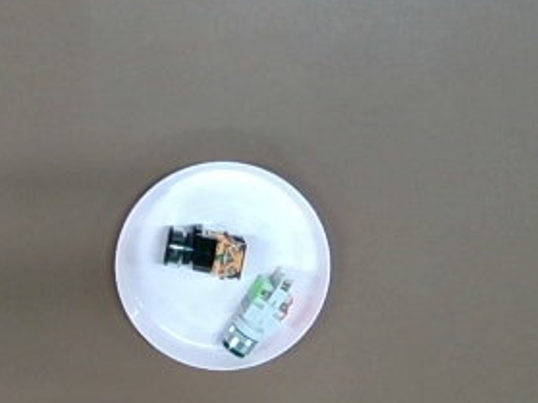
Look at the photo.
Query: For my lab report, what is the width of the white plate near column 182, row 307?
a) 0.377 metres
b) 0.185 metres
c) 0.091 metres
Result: b
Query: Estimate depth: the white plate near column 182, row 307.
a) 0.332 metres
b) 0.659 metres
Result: b
